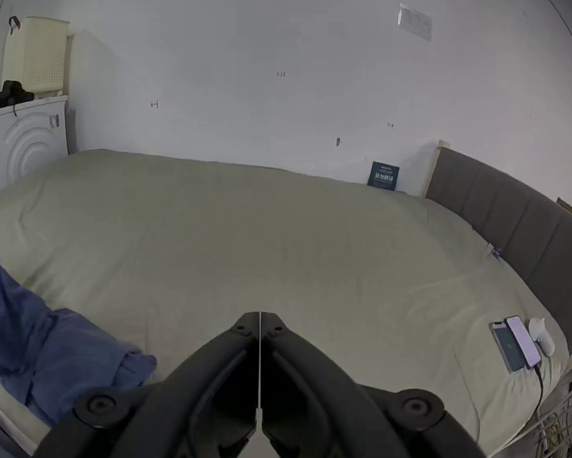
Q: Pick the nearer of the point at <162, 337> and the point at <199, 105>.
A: point at <162, 337>
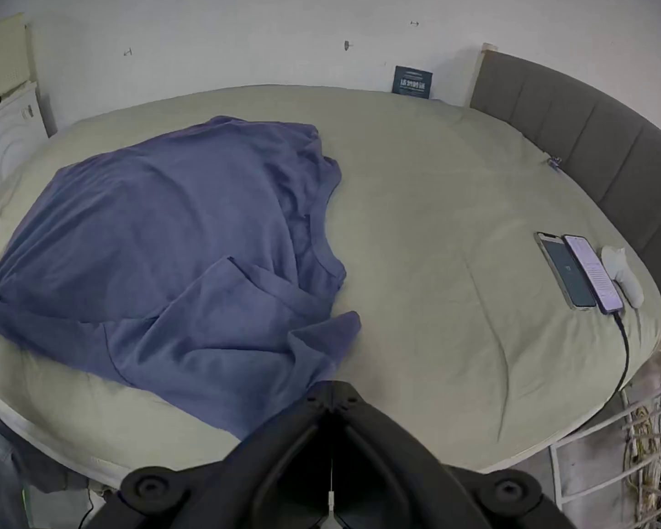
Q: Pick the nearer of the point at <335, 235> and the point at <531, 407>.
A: point at <531, 407>
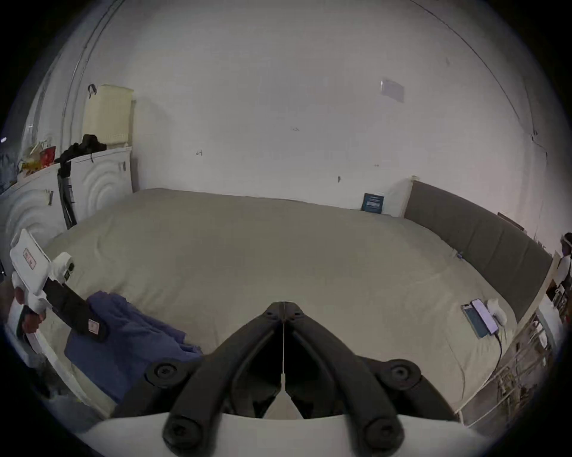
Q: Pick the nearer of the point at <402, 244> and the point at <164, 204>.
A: point at <402, 244>
